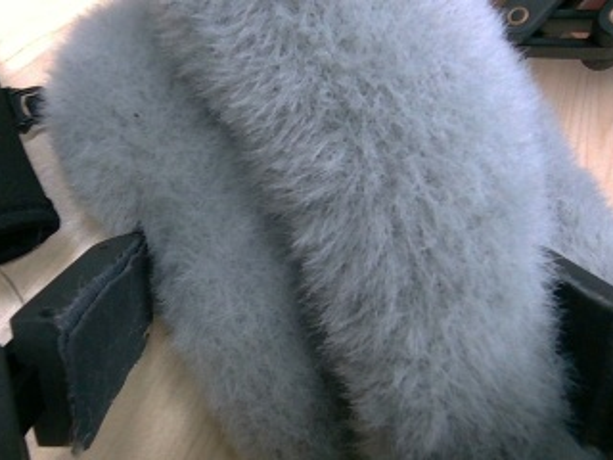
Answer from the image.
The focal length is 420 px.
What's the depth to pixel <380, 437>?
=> Approximately 2.7 inches
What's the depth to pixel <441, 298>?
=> Approximately 2.7 inches
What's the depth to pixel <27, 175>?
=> Approximately 3.5 inches
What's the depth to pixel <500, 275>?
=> Approximately 2.7 inches
